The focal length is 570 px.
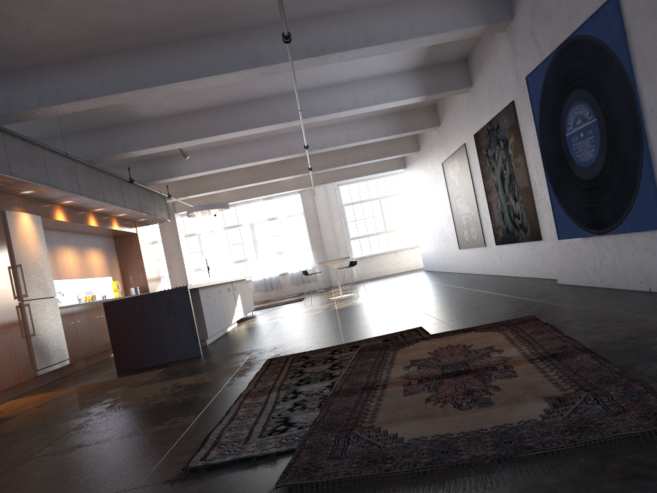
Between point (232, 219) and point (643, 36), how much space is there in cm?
1807

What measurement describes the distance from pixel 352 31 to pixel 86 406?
530 centimetres

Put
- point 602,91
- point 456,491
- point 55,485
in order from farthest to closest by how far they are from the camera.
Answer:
point 602,91
point 55,485
point 456,491

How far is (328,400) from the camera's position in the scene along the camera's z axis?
355 cm

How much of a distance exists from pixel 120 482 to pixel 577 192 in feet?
18.1

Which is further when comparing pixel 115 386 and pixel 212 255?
pixel 212 255

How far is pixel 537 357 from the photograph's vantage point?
3571 mm

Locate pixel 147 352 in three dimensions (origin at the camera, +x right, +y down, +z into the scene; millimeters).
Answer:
(-2743, 1248, 7613)

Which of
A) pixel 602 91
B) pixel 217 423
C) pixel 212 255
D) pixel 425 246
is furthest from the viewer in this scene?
pixel 212 255

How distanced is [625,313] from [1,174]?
22.9ft

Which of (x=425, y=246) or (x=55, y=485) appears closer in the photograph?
(x=55, y=485)

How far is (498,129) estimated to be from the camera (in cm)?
928

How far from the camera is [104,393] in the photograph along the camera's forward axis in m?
5.96

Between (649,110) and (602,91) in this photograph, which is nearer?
(649,110)

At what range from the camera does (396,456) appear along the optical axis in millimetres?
2360

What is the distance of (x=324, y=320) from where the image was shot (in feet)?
29.9

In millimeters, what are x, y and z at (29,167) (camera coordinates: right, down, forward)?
(-4320, -1226, 7600)

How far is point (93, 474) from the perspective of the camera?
309 cm

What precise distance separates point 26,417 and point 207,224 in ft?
53.2

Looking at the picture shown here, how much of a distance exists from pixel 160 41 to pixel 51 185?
9.10 ft

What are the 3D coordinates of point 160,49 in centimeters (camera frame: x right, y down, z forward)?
(-241, -261, 710)

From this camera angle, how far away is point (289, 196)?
21.4 metres

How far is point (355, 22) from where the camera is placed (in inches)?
284
